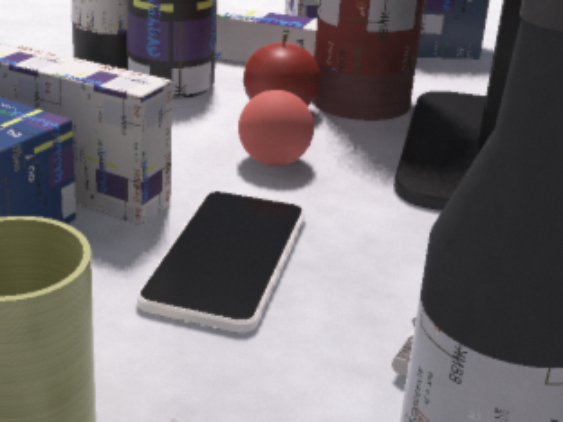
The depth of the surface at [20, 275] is 15 in.
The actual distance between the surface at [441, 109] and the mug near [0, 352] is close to 20 in.
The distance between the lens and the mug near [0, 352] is 13 in.
